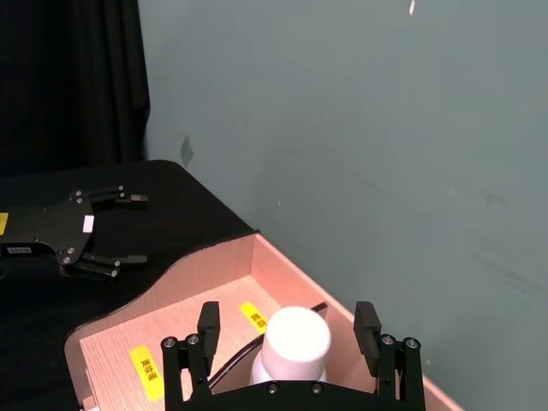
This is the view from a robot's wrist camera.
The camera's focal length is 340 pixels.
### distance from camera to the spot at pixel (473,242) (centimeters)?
It's about 31.5 cm away.

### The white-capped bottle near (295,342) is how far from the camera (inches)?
6.8 in.

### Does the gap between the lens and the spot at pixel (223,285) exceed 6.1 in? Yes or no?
Yes.

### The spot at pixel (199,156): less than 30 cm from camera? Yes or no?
No.

